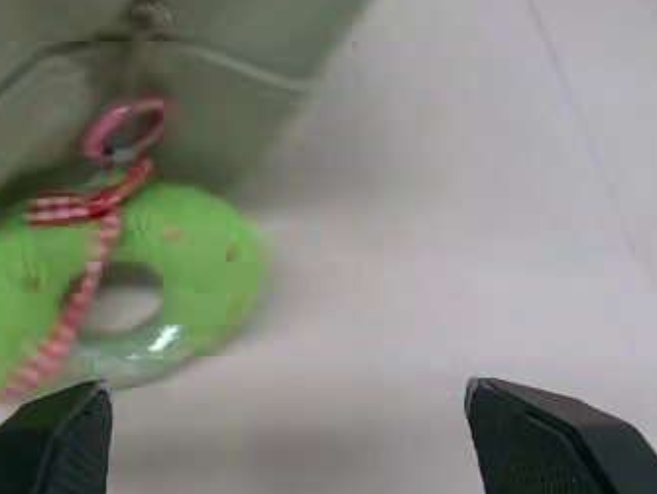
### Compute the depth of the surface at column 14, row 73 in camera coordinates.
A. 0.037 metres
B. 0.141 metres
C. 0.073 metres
B. 0.141 metres

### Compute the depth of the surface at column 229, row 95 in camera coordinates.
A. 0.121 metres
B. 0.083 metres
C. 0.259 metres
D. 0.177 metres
D. 0.177 metres

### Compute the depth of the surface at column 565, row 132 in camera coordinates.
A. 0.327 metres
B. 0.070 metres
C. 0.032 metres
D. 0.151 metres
A. 0.327 metres

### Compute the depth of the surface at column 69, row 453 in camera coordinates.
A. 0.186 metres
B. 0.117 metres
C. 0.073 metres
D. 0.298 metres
C. 0.073 metres

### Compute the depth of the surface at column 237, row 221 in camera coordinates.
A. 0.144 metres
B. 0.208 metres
B. 0.208 metres

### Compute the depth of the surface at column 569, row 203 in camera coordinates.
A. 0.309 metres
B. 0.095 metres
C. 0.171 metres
A. 0.309 metres

